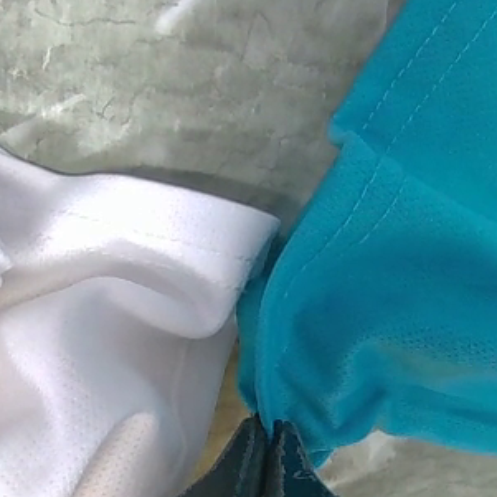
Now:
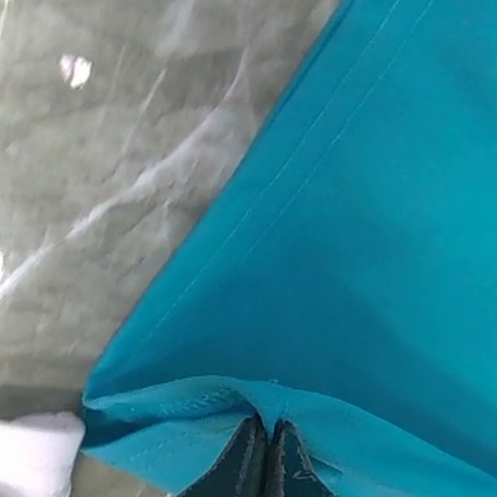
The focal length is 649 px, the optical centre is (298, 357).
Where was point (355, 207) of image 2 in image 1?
out of view
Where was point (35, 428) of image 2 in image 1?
[211, 195]
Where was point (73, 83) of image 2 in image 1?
out of view
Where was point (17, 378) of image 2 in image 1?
[188, 145]
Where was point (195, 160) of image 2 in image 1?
out of view
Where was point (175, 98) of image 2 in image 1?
out of view
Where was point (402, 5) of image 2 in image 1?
out of view
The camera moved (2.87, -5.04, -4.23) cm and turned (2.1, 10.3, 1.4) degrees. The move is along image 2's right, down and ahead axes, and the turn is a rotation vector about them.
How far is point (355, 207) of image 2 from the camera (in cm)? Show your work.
Same point in image 1: out of view, so can't triangulate
Depth by eye ≈ 19.5 cm
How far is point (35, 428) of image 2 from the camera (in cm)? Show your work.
Same point in image 1: (211, 195)
Lens distortion: small
Without the rotation = (211, 195) rotated by (-2.1, -10.3, -1.4) degrees = (85, 218)
Parallax in y = 218 − 428 = -210 px
Pixels from centre = 218 − 357 = -139 px
Depth = (focal length × move down − pixels from centre × move ahead) ÷ parallax = (649 × (-5.04) − (-139) × (-4.23)) ÷ (-210) = (-3270.96 − 587.97) ÷ (-210) = -3858.93 ÷ (-210) = 18.4 cm
